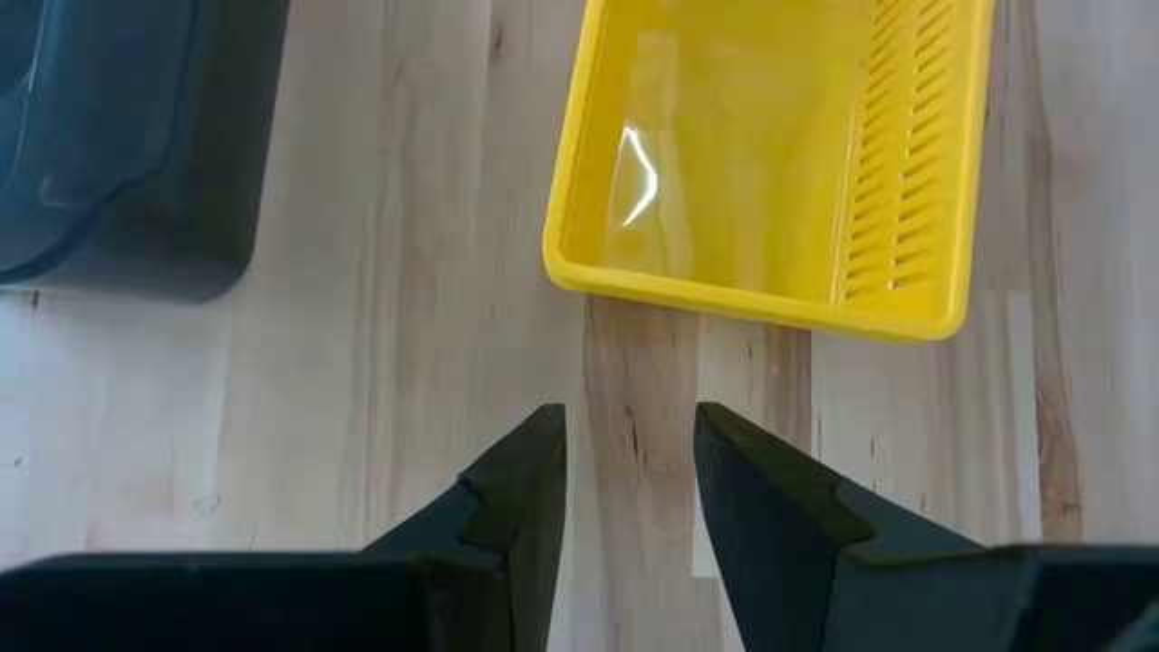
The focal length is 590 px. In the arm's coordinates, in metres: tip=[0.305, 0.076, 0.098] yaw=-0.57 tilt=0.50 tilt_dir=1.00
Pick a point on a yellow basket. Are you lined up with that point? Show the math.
Yellow basket: pixel (766, 183)
Going straight down, the gripper lands at: (612, 426)
Offset right in the image ≈ 0.061 m
Offset up in the image ≈ 0.094 m
Image right, in the arm's axes = (cos(yaw), sin(yaw)) = (cos(-0.57), sin(-0.57)) = (0.842, -0.540)
Image up, in the arm's axes = (-sin(yaw), cos(yaw)) = (0.540, 0.842)
Move = offset right × image right + offset up × image up = 0.061 × (0.842, -0.540) + 0.094 × (0.540, 0.842) = (0.102, 0.046) m
New position = tip + move = (0.305, 0.076) + (0.102, 0.046) = (0.407, 0.122) m
Length of the move = √(0.102² + 0.046²) = 0.112 m
Lined up (within 0.02 m)? 0.112 ≥ 0.02, so no
